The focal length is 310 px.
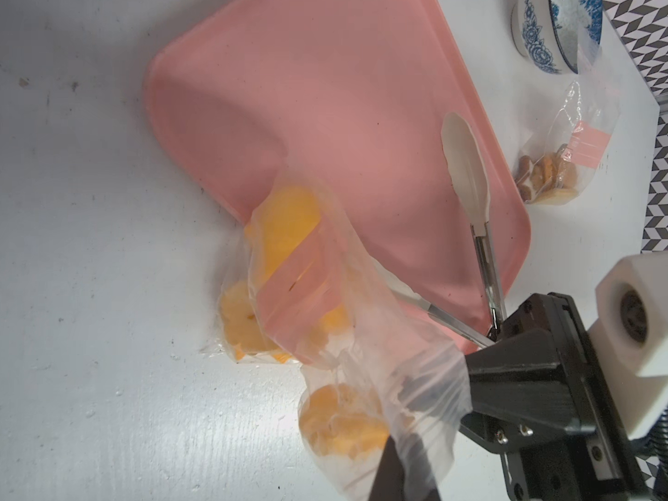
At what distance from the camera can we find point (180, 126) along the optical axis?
0.18 meters

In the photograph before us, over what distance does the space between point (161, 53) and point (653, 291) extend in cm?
23.7

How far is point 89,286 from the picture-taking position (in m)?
0.17

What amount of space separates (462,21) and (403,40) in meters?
0.09

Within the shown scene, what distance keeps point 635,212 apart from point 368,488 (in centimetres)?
77.8

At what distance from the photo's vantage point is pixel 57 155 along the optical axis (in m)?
0.16

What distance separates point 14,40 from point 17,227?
7.2cm

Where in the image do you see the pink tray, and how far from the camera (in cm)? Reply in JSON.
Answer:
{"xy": [351, 91], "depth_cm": 22.8}

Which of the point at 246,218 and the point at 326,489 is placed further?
the point at 326,489

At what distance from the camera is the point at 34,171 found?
0.16m

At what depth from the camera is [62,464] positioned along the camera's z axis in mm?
169

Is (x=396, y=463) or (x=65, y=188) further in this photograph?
(x=65, y=188)

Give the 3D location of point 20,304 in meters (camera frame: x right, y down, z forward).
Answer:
(-0.135, 0.023, 0.160)

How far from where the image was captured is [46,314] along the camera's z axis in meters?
0.16

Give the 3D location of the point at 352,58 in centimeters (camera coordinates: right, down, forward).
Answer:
(1.6, -12.8, 22.7)

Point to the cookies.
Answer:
(284,230)

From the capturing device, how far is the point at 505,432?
0.511 feet

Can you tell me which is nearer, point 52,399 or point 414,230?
point 52,399

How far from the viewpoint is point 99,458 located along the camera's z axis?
0.17 meters

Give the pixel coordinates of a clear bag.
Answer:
[380,335]
